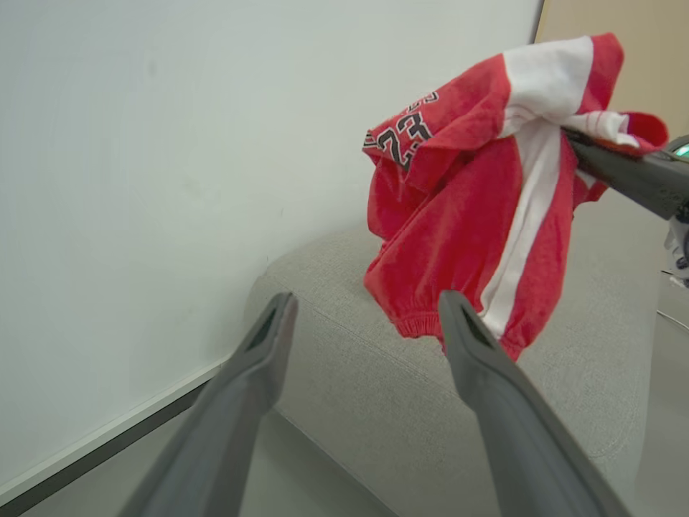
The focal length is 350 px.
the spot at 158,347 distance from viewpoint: 63.3 centimeters
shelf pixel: not in this picture
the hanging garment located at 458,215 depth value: 19.1 centimeters
